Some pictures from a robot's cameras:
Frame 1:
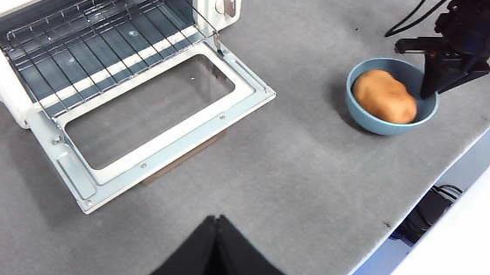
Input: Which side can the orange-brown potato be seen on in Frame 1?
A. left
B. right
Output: B. right
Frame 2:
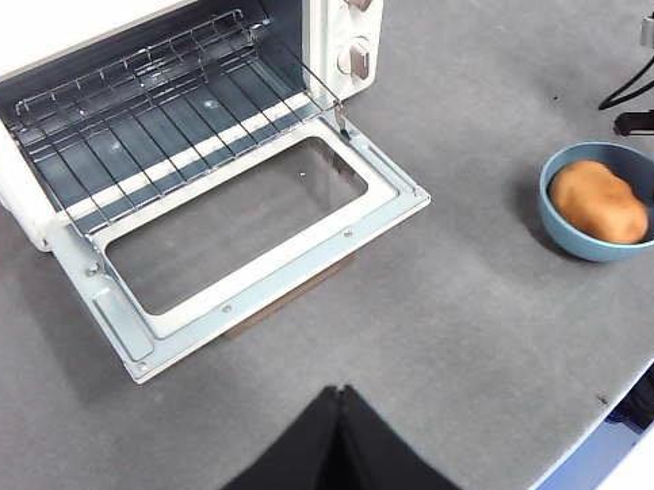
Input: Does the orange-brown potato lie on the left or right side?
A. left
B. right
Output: B. right
